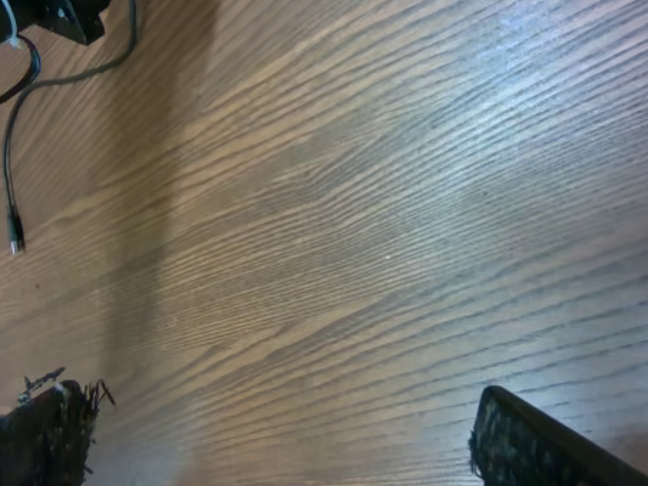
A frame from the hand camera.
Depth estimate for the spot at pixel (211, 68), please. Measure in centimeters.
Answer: ~31.4 centimeters.
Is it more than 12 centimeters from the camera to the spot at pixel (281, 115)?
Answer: Yep.
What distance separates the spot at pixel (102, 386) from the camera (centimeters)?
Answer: ~44.5 centimeters.
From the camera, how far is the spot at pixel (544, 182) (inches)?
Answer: ~9.4 inches.
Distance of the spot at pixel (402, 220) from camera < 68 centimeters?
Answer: Yep.
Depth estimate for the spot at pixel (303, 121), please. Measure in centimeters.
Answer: ~29.1 centimeters.
